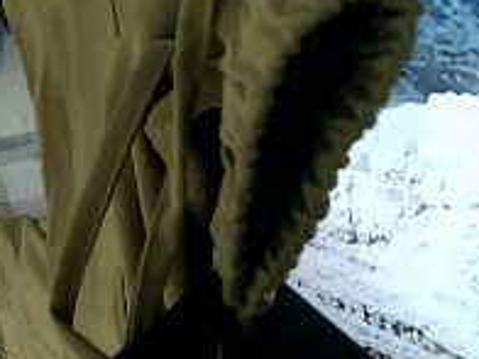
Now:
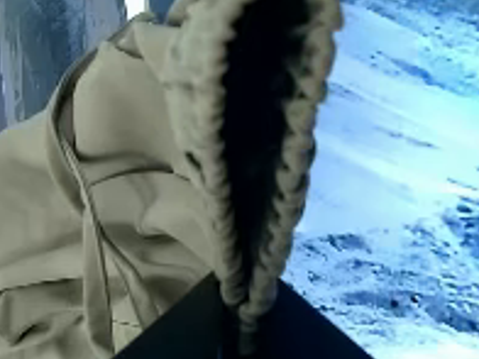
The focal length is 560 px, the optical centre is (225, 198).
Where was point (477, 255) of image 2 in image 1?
out of view
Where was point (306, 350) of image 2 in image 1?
on the gripper
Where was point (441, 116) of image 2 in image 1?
out of view
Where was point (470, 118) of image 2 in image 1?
out of view
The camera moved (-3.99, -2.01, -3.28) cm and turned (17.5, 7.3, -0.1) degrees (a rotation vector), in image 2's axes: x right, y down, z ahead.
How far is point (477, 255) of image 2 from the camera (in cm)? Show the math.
In image 1: out of view, so can't triangulate
Depth by eye: about 19.1 cm
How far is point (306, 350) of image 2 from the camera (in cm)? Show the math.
In image 1: it moves with the camera, so can't triangulate
Depth by eye: about 10.7 cm
